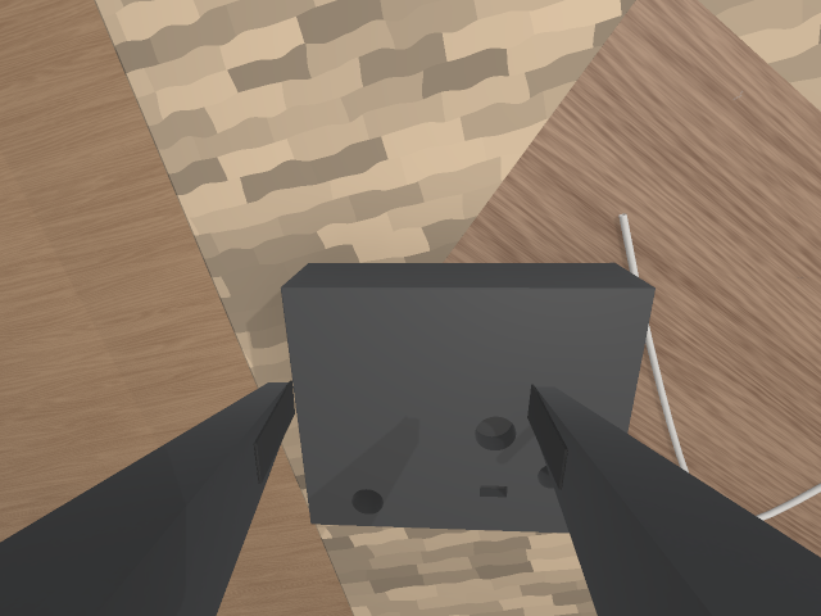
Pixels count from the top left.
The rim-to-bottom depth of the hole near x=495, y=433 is 10 millimetres.
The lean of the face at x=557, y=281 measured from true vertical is 1°.
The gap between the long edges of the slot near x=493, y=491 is 7 millimetres.
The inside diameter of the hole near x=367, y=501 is 16 millimetres.
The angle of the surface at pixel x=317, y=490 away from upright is 90°.
